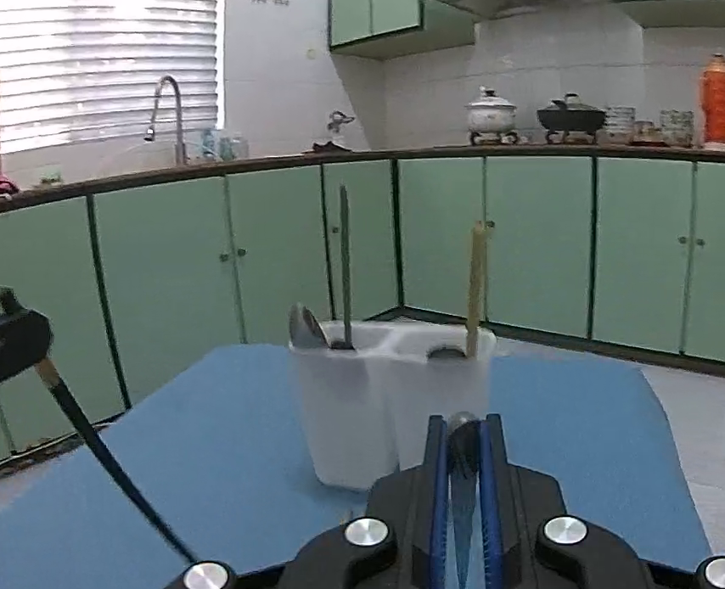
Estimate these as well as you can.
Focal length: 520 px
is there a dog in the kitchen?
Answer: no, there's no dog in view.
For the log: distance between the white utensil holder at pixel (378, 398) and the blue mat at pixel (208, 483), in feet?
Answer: 0.6 feet.
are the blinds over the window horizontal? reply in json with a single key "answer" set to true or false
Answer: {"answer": true}
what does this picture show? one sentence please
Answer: a robot gripper holds a utensil in front of a white holder with utensils in it on a blue surface, in a kitchen with green cabinets.
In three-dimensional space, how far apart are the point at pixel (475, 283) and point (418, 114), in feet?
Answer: 8.8 feet.
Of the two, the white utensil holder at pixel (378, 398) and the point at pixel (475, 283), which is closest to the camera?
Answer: The point at pixel (475, 283).
